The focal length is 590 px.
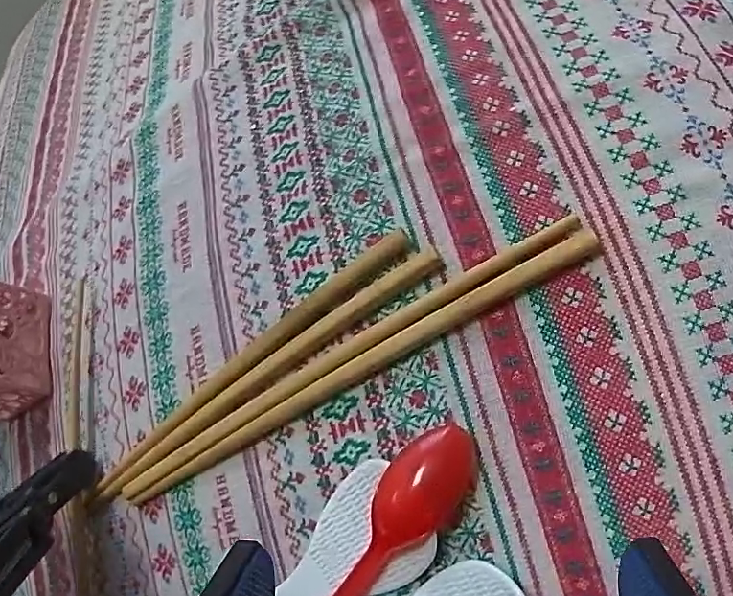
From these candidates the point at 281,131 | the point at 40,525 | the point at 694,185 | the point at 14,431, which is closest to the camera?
the point at 694,185

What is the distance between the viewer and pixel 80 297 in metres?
0.334

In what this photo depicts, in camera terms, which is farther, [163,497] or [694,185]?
[163,497]

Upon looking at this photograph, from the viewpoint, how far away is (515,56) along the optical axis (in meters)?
0.229

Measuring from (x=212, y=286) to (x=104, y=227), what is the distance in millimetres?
115

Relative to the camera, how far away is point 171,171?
0.318 m

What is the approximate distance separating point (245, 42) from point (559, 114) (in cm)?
20.5

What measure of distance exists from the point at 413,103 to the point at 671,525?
0.634ft

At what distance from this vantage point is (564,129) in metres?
0.210

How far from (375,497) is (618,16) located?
0.214m

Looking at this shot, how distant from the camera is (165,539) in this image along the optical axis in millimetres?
254

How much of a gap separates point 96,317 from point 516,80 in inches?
10.05

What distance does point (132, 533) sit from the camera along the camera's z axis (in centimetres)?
26.6

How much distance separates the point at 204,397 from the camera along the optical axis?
256 mm

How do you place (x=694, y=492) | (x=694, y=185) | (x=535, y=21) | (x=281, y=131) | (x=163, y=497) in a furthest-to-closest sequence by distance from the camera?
(x=281, y=131)
(x=163, y=497)
(x=535, y=21)
(x=694, y=185)
(x=694, y=492)

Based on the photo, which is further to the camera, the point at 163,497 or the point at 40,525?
the point at 163,497

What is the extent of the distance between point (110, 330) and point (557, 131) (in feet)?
0.813

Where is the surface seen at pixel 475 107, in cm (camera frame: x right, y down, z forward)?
(4.2, -7.9, 23.2)

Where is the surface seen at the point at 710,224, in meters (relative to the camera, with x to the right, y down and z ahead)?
(0.114, -0.029, 0.175)

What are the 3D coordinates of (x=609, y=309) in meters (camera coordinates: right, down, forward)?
(0.080, 0.002, 0.185)

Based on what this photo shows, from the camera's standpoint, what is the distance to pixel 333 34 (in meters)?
0.285

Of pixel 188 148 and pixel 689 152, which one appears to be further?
pixel 188 148

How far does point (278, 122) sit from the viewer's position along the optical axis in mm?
286
